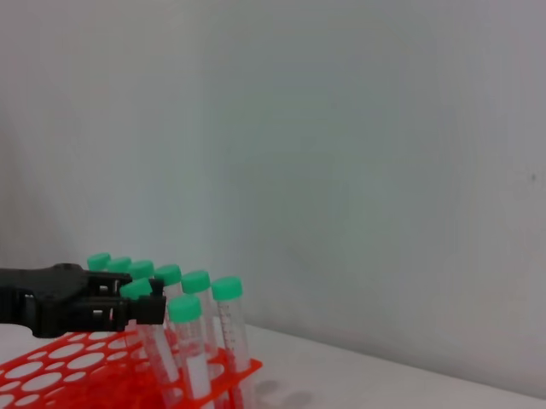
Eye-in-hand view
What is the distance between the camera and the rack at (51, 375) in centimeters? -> 44
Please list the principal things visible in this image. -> Black gripper, capped tubes, rack, white surface, wall
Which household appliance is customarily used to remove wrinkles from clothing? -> An iron
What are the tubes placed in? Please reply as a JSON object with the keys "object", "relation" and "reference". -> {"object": "tubes", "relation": "in", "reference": "red rack"}
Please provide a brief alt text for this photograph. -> Robotic gripper at a rack of capped tubes
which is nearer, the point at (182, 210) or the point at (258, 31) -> point at (258, 31)
